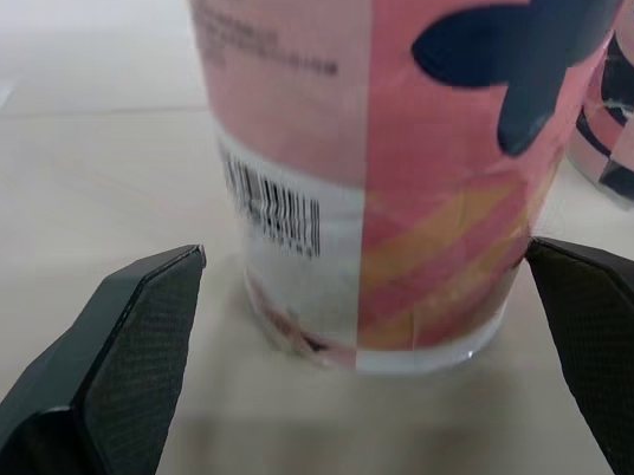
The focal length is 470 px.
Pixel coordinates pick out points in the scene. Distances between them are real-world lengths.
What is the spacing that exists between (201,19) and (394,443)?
0.078m

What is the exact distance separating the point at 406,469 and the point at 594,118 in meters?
0.112

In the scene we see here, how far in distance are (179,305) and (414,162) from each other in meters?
0.055

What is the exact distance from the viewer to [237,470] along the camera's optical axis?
0.085 metres

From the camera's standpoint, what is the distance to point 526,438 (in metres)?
0.084

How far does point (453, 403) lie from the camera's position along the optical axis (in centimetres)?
9.1

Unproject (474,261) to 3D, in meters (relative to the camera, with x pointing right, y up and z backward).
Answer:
(0.025, -0.004, -0.074)

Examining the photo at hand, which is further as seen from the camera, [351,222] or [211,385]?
[211,385]

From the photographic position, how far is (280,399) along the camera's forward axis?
0.093 metres

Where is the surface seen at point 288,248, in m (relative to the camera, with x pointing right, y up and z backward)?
(-0.005, -0.002, -0.078)

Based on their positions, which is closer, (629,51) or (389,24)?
(389,24)

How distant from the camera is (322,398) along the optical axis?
9.3cm

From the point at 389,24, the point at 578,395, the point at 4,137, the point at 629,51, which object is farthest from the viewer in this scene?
the point at 4,137

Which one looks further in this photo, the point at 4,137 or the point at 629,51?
the point at 4,137

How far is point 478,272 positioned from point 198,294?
2.32 inches

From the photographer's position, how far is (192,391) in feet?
0.312

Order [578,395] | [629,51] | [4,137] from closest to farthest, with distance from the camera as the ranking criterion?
1. [578,395]
2. [629,51]
3. [4,137]

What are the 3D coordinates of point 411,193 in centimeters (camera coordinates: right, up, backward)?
(1.3, 0.6, -6.3)

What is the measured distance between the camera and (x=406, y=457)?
0.085 m

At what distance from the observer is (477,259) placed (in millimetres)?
74

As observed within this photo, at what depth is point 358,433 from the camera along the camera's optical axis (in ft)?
0.291

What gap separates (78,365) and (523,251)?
7.4cm
